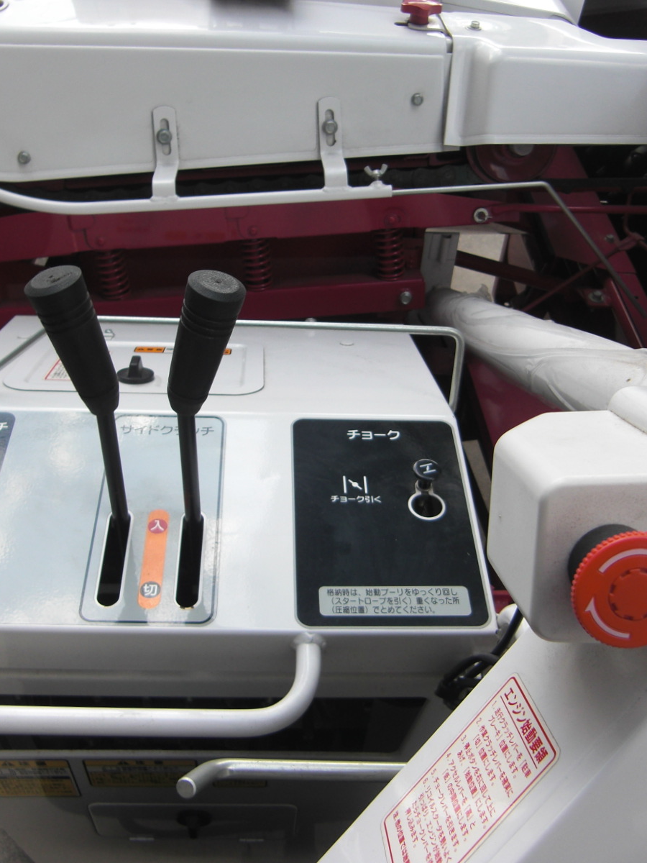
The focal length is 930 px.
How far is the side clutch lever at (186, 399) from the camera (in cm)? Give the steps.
Edges: (227, 273), (176, 601)
True span ≈ 19.3 cm
Span in pixels = √((227 − 176)² + (601 − 273)²) = 332 px
Depth = focal length × true span / span in pixels = 930 × 19.3 / 332 = 54.1 cm
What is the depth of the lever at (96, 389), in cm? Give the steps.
Edges: (29, 280), (127, 533)
True span ≈ 15.8 cm
Span in pixels = √((127 − 29)² + (533 − 280)²) = 271 px
Depth = focal length × true span / span in pixels = 930 × 15.8 / 271 = 54.2 cm
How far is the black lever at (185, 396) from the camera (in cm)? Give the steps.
Edges: (226, 273), (177, 602)
True span ≈ 19.4 cm
Span in pixels = √((226 − 177)² + (602 − 273)²) = 333 px
Depth = focal length × true span / span in pixels = 930 × 19.4 / 333 = 54.2 cm
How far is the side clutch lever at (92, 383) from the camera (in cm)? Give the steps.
Edges: (32, 277), (129, 521)
True span ≈ 15.3 cm
Span in pixels = √((129 − 32)² + (521 − 277)²) = 263 px
Depth = focal length × true span / span in pixels = 930 × 15.3 / 263 = 54.1 cm
